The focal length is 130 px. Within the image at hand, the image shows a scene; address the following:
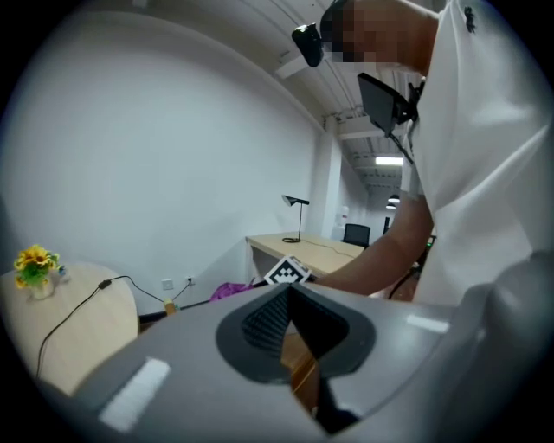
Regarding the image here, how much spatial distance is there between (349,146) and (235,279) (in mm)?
3835

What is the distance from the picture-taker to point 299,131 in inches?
64.65

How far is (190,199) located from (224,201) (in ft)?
0.959

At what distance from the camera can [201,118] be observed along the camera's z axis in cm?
79.4

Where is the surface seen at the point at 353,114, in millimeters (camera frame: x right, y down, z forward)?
(1300, -1863, 1740)

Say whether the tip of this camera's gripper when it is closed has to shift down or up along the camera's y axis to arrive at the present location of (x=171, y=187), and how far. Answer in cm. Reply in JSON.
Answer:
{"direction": "up", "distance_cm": 29.2}

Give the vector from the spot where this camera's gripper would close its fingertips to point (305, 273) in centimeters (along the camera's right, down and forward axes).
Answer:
(4.3, 5.5, 13.9)

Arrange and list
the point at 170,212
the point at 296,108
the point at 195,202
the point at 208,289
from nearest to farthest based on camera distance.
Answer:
the point at 170,212 → the point at 195,202 → the point at 208,289 → the point at 296,108

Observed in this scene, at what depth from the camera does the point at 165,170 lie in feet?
2.357

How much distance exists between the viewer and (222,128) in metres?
0.939

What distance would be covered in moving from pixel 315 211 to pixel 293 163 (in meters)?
0.876

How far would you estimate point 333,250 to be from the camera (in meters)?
1.147

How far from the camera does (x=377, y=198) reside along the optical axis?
176.24 inches

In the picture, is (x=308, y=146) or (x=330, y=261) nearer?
(x=330, y=261)

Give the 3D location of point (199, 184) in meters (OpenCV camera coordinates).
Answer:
(-0.633, -0.280, 0.917)

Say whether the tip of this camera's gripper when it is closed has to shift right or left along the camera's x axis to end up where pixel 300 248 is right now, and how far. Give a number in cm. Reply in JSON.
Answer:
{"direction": "right", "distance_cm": 17.8}

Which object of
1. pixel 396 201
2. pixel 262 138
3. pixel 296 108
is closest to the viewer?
pixel 262 138

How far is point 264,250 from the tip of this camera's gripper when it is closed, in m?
1.048

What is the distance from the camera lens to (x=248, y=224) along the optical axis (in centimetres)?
131.5

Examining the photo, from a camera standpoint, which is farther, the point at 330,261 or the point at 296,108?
the point at 296,108

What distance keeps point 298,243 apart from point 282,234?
0.365m

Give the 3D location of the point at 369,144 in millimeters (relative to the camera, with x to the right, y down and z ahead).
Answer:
(2159, -1843, 2525)

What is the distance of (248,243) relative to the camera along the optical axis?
1303 millimetres

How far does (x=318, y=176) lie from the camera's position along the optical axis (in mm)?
2078

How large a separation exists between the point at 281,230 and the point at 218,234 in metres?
0.823

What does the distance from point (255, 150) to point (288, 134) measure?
601 mm

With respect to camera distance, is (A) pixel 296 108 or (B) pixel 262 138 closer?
(B) pixel 262 138
